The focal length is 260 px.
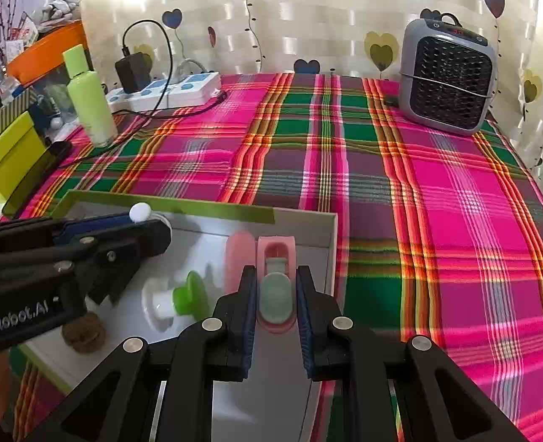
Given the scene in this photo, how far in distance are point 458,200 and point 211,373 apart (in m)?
0.229

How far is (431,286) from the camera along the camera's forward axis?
146mm

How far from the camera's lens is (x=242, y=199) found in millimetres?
209

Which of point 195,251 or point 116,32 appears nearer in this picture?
point 195,251

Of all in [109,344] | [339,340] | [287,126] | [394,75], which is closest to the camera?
[339,340]

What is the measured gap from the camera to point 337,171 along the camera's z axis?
0.221 meters

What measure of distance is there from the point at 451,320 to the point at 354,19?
1.474ft

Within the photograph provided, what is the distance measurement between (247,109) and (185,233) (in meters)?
0.200

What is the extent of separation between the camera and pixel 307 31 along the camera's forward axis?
1.145 ft

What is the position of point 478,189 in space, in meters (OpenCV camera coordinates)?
(0.202, -0.028, 0.192)

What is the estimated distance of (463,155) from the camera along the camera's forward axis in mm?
226

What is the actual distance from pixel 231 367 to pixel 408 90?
0.307m

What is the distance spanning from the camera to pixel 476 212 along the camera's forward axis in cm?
17.7

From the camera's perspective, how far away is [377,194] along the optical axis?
20.0 centimetres

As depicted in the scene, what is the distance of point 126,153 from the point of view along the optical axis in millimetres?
280

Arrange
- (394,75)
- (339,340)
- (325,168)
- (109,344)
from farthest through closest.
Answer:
(394,75) → (325,168) → (109,344) → (339,340)

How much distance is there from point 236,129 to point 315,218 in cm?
17.8

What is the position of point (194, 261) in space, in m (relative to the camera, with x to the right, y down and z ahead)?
(-0.053, 0.029, 0.174)

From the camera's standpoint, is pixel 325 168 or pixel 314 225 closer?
pixel 314 225

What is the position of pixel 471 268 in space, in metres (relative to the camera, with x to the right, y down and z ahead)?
(0.146, 0.037, 0.146)

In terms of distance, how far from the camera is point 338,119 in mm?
279

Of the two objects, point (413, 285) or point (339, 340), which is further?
point (413, 285)

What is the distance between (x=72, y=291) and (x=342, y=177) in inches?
8.09
